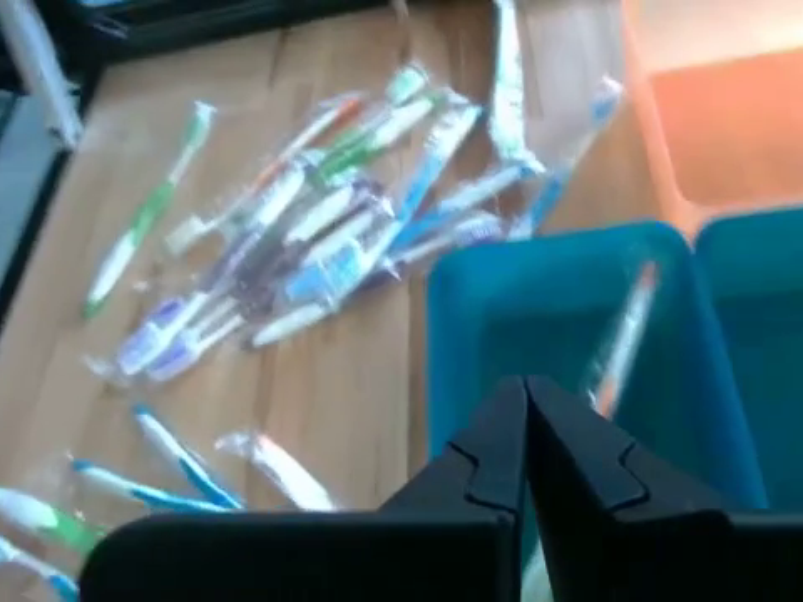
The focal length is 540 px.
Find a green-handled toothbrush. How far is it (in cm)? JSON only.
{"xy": [112, 266], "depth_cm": 38.7}
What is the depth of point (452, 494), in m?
0.060
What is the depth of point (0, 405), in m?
0.358
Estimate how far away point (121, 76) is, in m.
0.504
